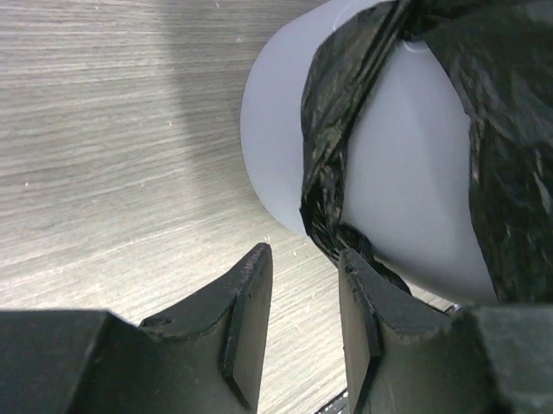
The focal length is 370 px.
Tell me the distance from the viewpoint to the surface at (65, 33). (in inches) approximately 8.1 in
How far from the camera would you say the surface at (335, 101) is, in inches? approximately 6.2 in
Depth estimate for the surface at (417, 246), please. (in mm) approximately 146 mm
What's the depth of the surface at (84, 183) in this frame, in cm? approximately 22.2 cm
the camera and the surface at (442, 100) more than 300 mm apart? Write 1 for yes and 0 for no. 0
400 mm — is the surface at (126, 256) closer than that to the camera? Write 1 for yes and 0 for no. 1
